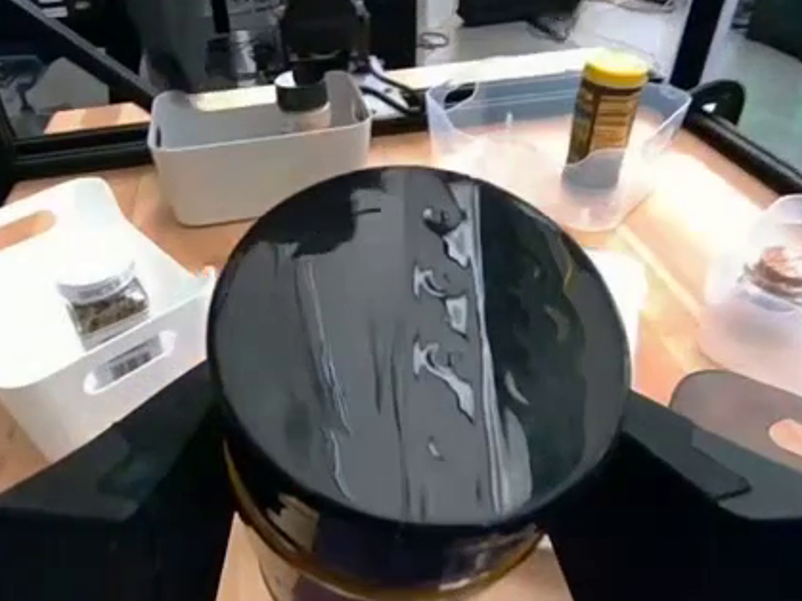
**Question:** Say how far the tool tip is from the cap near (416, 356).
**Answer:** The Euclidean distance from the gripper fingertips to the cap near (416, 356) is 4.7 centimeters.

